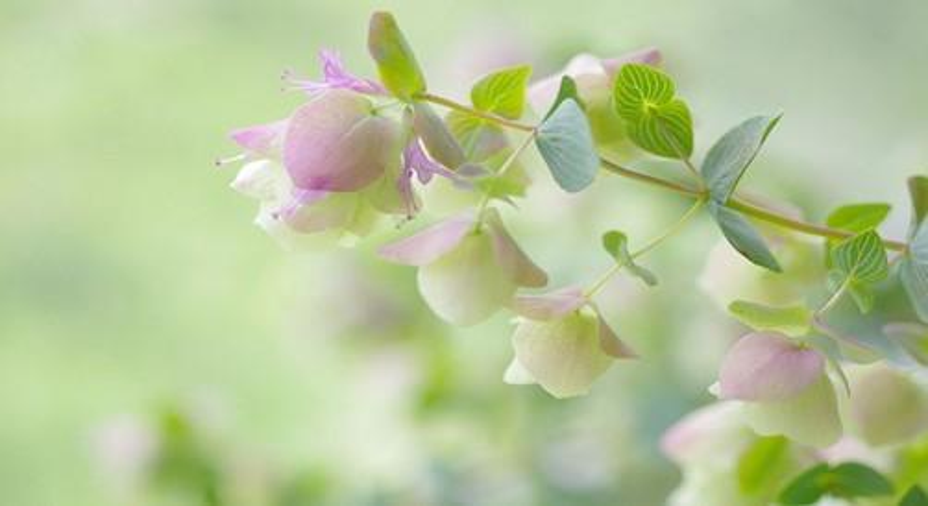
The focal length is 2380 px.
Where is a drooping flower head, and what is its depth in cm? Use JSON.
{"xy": [333, 159], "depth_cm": 41.4}
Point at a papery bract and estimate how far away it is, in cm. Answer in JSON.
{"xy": [466, 266], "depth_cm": 43.3}
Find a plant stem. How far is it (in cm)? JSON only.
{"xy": [671, 185], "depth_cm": 42.7}
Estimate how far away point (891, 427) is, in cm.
48.3
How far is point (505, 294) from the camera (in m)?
0.433
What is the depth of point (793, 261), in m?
0.488
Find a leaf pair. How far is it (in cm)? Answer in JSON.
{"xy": [727, 181], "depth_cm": 43.4}
